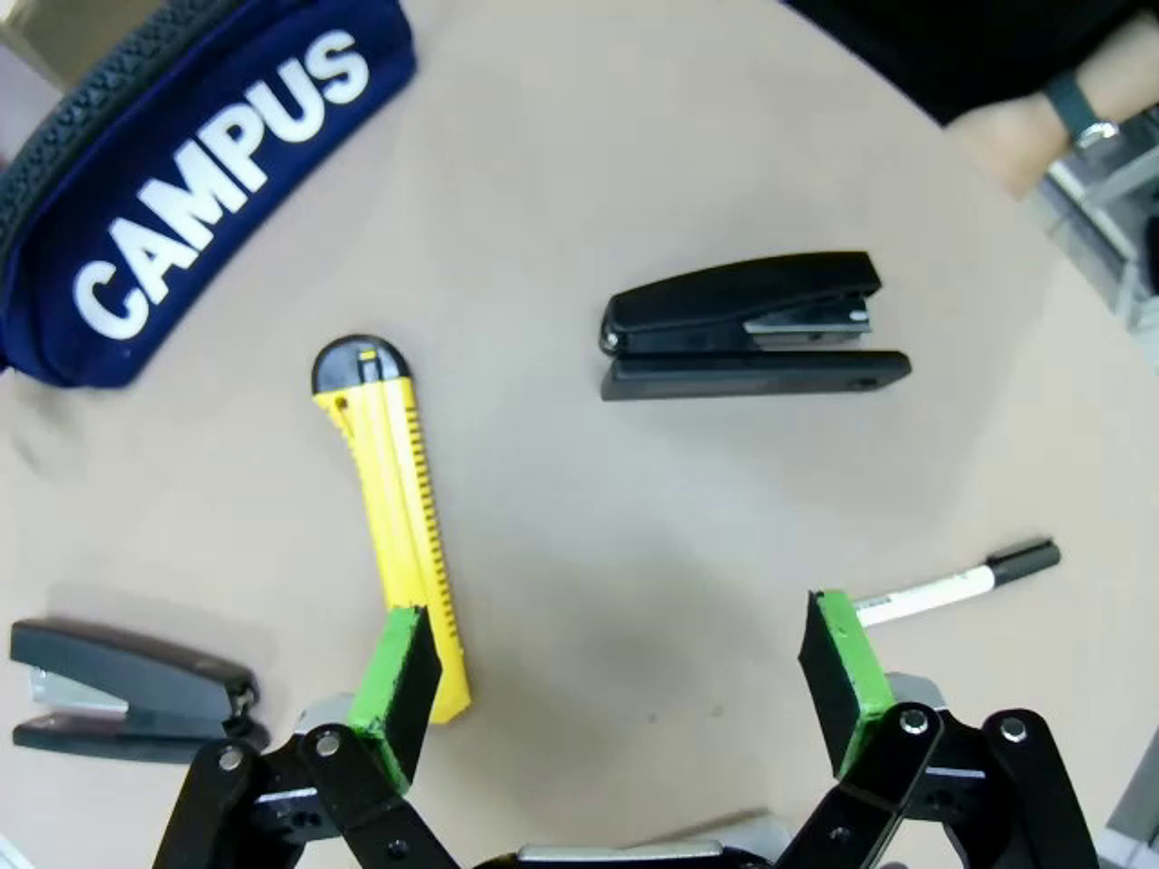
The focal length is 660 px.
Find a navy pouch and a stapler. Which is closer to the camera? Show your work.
Navy pouch: pixel (194, 127), depth ≈ 19.2 cm
Stapler: pixel (727, 330), depth ≈ 23.7 cm
Compare the depths: 19.2 < 23.7
Answer: navy pouch
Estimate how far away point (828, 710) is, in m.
0.115
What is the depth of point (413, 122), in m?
0.257
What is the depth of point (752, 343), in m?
0.240
